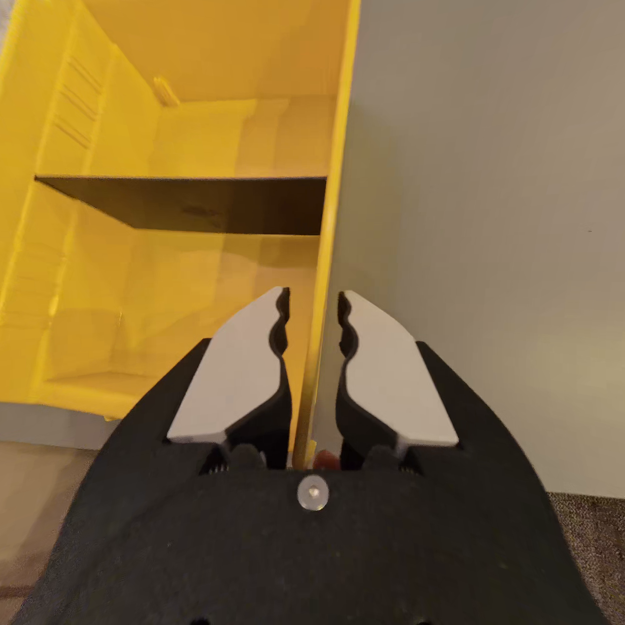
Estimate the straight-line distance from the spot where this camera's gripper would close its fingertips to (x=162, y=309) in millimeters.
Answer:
159

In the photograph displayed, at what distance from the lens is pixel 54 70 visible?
7.03 inches

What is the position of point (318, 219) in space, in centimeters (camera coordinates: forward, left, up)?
(18.9, -0.5, 6.7)

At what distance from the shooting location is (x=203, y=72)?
226 mm

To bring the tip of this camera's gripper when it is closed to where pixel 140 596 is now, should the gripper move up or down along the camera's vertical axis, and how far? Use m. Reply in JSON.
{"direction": "down", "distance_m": 0.051}

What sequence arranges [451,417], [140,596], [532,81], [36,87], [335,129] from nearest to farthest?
[140,596], [451,417], [335,129], [36,87], [532,81]

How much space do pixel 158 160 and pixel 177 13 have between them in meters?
0.108

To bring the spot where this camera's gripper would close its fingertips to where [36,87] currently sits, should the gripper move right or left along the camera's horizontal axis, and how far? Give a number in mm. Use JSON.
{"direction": "left", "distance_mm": 181}

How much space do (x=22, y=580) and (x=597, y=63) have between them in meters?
0.648

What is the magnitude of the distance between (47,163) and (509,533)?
0.291 m

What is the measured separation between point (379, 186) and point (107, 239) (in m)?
0.233

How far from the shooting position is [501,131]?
0.676 feet

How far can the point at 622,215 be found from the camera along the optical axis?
0.602 feet

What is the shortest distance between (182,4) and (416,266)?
24.9cm

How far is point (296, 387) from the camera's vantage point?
20.3 centimetres

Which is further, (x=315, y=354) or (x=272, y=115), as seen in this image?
(x=272, y=115)

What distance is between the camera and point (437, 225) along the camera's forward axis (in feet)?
0.670

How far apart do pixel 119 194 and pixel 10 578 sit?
0.353 metres

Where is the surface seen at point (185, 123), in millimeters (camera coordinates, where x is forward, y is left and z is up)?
(253, 123, 182)

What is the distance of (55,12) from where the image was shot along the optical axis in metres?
0.176

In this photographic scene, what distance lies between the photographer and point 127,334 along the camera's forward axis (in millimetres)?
233

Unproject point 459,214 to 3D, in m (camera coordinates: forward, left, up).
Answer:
(0.203, -0.114, 0.076)

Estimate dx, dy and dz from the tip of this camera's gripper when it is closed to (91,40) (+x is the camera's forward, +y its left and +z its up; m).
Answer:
(0.054, 0.167, 0.195)

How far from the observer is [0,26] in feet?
1.044

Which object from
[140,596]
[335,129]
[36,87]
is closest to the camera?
[140,596]

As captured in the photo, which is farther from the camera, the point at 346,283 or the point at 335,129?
the point at 346,283
